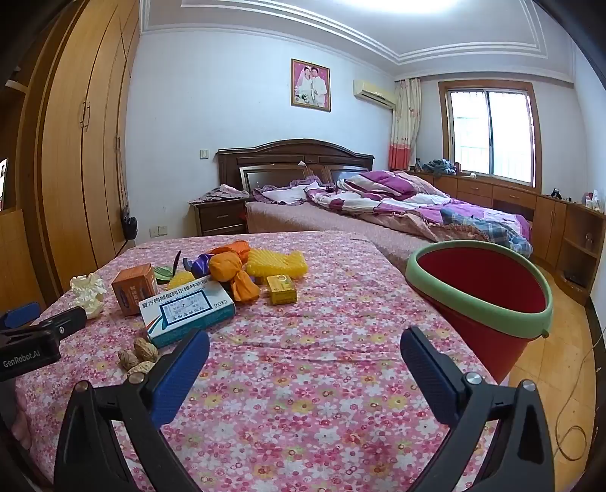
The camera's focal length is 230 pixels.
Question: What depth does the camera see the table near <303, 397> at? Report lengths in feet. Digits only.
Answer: 0.4

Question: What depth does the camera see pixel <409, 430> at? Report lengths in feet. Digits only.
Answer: 0.3

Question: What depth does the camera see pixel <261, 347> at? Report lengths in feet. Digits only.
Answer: 0.6

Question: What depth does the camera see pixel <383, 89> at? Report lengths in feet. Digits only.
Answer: 8.7

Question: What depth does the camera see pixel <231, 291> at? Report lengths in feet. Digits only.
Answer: 0.8

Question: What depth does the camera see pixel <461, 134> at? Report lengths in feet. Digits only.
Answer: 8.4

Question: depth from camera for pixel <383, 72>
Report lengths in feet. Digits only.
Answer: 8.6

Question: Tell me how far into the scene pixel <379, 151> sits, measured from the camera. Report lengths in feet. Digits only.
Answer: 10.1

